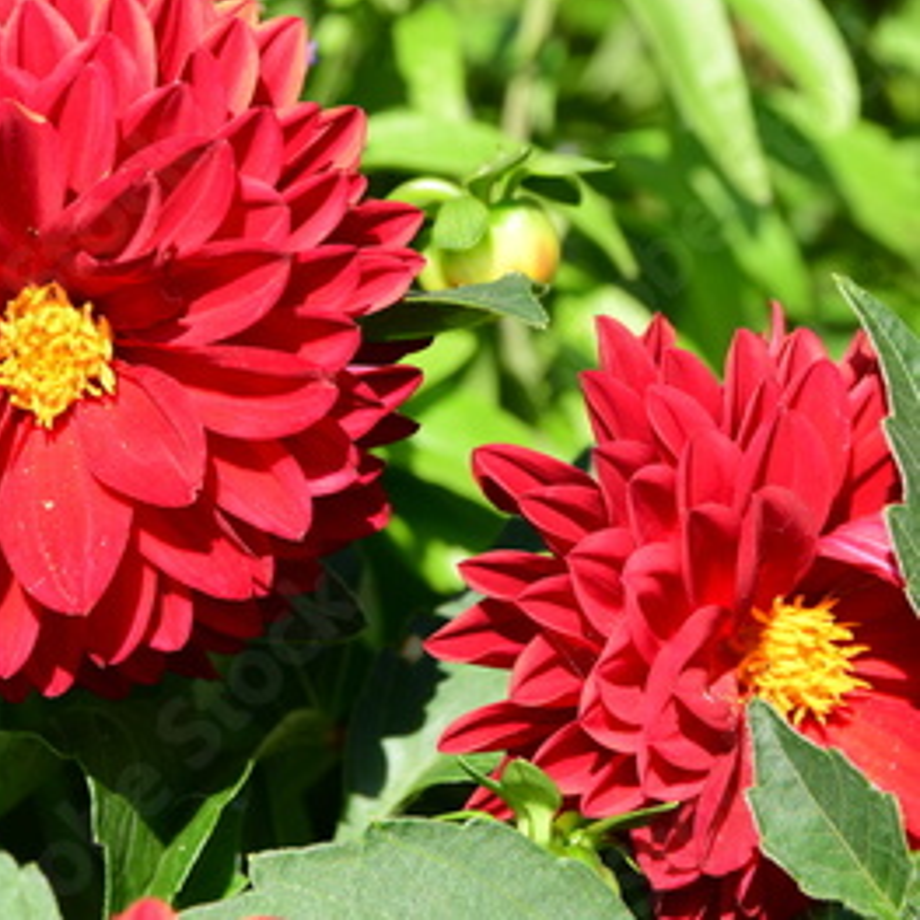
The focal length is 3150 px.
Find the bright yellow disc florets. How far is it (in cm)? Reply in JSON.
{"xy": [47, 351], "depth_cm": 42.3}
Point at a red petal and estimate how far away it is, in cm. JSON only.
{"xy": [61, 519], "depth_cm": 41.8}
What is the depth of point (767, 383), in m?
0.417
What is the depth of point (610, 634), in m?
0.413
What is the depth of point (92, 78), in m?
0.405
